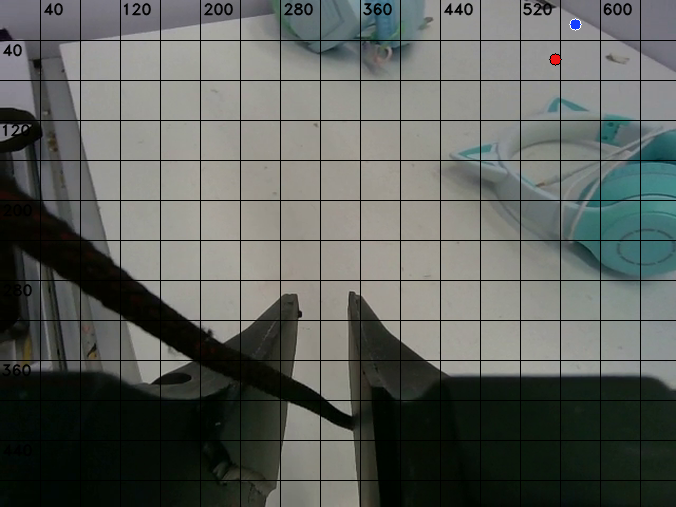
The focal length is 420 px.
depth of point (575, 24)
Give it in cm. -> 60.5 cm.
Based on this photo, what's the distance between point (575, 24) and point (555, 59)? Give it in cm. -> 13.1 cm.
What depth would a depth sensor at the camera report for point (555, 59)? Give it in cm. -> 53.3 cm.
